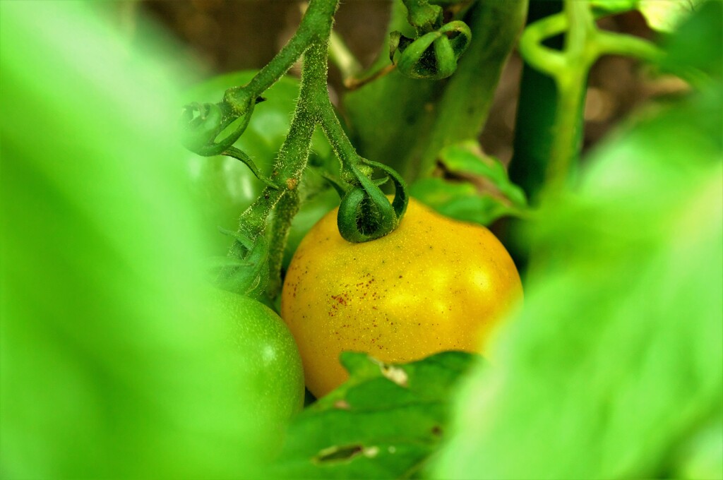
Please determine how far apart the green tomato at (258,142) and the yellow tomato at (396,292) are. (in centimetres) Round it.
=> Best guess: 10 centimetres.
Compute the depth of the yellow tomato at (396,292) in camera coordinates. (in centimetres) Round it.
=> 27 centimetres from the camera.
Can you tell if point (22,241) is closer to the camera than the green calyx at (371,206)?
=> yep
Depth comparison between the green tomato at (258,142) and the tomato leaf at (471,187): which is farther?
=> The green tomato is the more distant one.
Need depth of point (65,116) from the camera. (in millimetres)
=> About 141 millimetres.
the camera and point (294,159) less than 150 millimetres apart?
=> nope
